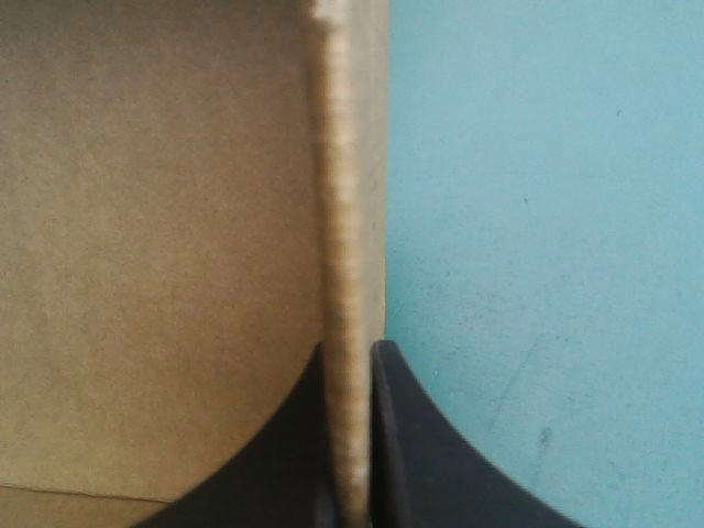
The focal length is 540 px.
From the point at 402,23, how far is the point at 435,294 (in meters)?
0.200

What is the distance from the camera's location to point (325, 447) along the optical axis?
0.078 m

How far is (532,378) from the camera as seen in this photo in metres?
0.334

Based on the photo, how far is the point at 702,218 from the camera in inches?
13.71

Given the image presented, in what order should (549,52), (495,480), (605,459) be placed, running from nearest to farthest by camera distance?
(495,480)
(605,459)
(549,52)

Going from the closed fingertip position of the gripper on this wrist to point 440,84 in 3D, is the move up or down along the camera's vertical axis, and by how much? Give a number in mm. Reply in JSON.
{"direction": "up", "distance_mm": 141}

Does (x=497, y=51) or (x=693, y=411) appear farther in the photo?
(x=497, y=51)

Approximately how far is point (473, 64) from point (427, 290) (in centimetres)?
16.6

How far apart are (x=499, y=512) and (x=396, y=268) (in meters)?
0.296

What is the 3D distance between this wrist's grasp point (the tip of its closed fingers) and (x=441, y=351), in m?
0.231

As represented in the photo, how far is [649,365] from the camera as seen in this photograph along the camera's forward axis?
0.331 m

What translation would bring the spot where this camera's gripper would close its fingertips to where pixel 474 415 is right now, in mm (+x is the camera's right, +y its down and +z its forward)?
(74, 76, 210)

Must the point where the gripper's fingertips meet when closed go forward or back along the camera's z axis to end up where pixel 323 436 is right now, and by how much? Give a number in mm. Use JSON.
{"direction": "back", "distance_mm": 41}

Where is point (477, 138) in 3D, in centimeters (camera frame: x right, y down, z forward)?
(8.8, -6.9, 37.4)

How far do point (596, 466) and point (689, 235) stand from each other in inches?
6.08

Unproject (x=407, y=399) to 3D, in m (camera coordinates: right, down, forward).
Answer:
(0.010, 0.028, 0.094)

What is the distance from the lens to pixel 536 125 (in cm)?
37.2

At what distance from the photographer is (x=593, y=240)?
1.151 feet

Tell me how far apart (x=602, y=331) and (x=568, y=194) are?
0.296ft

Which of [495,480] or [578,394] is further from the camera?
[578,394]

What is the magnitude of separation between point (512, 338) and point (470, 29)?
22.0 centimetres

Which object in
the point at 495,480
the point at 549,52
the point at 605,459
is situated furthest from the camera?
the point at 549,52

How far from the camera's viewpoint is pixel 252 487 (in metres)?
0.067

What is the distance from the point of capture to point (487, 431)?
1.082 feet

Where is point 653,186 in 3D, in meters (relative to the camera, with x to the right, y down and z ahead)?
(0.197, -0.034, 0.355)

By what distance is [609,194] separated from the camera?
14.05 inches
